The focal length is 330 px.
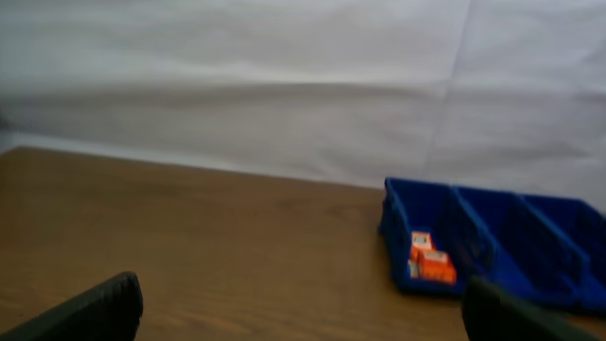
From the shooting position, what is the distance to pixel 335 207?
56.3cm

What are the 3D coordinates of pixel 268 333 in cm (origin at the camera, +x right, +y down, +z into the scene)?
(-3.5, 16.1, 32.7)

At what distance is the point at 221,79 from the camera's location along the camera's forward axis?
0.580 meters

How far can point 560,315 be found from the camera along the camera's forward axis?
1.287ft

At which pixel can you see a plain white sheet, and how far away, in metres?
(230, 79), 0.579 metres

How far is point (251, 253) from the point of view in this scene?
432 mm

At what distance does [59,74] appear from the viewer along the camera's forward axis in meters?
0.594

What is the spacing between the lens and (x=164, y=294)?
1.164ft

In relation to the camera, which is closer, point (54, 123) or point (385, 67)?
point (385, 67)

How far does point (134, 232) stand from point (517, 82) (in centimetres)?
63.6

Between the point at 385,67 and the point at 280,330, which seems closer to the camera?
the point at 280,330

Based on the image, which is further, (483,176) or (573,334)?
(483,176)

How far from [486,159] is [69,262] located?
66.4 cm

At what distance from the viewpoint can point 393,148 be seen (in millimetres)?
612

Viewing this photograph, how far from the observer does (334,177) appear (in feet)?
2.105

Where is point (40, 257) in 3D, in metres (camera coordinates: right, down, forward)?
(-0.309, 0.102, 0.381)

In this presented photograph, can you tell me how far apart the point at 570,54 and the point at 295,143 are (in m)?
0.468

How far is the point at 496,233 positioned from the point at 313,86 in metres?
0.375
